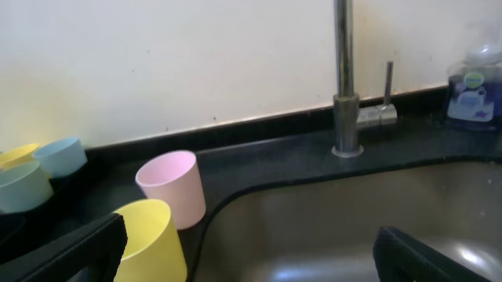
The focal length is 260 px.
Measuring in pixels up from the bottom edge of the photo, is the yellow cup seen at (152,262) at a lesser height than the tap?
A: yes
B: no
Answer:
A
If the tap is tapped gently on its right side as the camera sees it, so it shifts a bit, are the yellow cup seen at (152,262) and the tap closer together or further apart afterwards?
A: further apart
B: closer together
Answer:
B
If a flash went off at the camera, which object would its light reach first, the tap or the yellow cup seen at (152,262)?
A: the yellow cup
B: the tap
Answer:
A
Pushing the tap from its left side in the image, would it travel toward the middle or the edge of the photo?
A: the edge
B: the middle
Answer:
A
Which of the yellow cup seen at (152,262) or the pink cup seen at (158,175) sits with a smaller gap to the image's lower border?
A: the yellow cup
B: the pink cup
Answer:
A
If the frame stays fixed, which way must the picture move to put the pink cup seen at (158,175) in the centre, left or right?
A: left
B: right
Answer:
B
